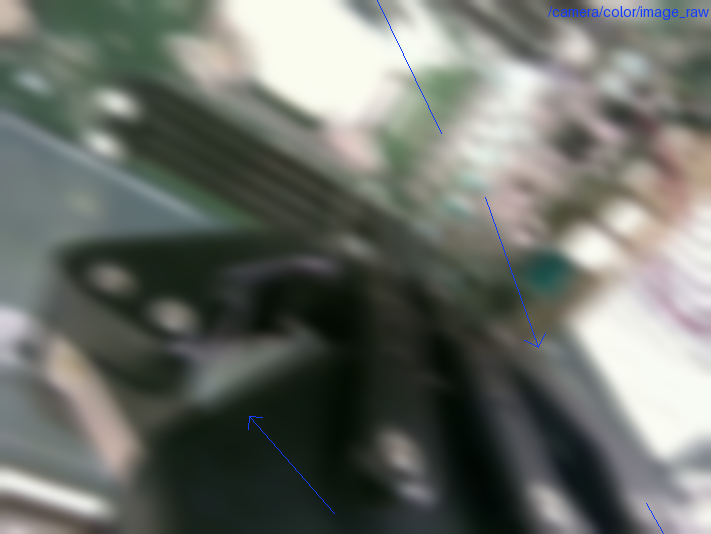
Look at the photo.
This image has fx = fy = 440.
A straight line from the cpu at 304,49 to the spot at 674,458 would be 7.8 inches long.
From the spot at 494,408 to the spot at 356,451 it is 1.2 inches.
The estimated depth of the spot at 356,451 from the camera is 2.4 inches.
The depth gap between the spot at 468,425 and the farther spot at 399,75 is 4.1 inches.
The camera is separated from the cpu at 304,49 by 6.9 inches.
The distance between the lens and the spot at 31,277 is 5.5 inches.
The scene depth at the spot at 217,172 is 8.2 inches.
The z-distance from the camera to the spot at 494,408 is 3.1 inches.
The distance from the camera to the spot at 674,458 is 5.6 inches.
